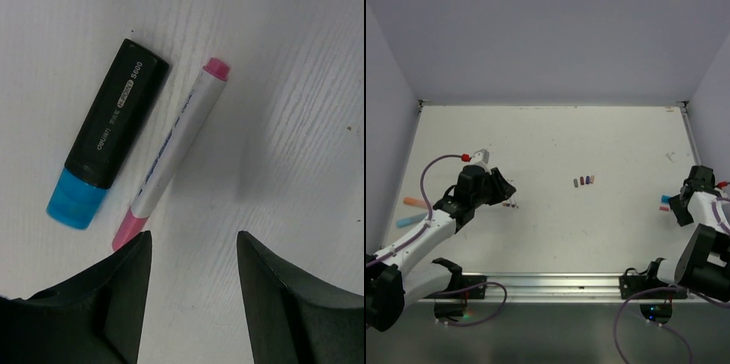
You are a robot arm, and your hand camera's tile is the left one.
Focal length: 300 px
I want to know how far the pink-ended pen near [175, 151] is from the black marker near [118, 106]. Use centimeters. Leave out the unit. 3.6
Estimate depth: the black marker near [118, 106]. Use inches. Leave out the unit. 5.8
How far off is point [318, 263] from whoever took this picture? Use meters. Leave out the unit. 0.174
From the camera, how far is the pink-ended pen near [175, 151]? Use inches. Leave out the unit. 6.2
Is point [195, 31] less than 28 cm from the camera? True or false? True
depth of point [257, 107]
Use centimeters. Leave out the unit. 14.9
